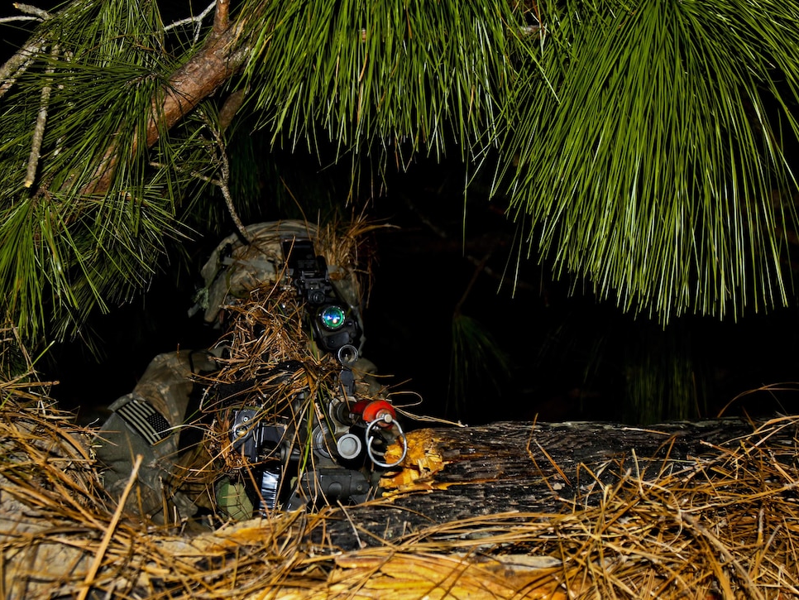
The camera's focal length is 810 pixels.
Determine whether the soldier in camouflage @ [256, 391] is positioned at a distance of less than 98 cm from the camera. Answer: Nope
